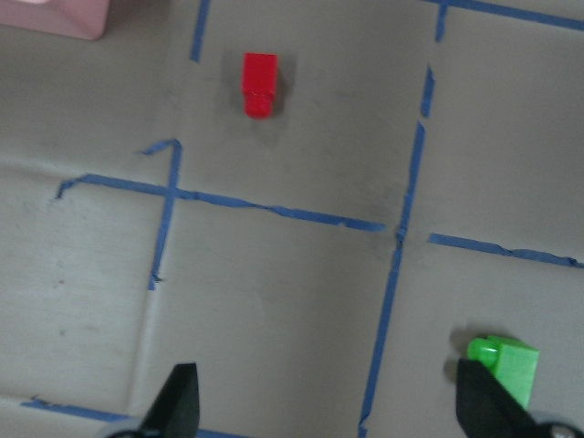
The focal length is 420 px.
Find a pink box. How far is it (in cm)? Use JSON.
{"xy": [79, 18], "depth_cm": 37.5}
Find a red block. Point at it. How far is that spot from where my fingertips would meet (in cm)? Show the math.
Where the fingertips would meet: pixel (325, 371), depth ~ 16.0 cm
Red block: pixel (260, 66), depth ~ 39.7 cm
Ahead = object depth - fingertip depth = 39.7 - 16.0 = 23.7 cm
Right of the fingertips ~ -4.3 cm
Down from the fingertips ~ -20.1 cm
Straight-line distance = sqrt(ahead**2 + right**2 + down**2) = sqrt(23.7**2 + (-4.3)**2 + (-20.1)**2) = 31.4 cm
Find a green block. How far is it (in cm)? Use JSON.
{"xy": [512, 360], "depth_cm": 40.6}
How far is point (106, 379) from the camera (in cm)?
44.0
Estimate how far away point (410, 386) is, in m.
0.44
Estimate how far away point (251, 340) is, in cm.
43.9
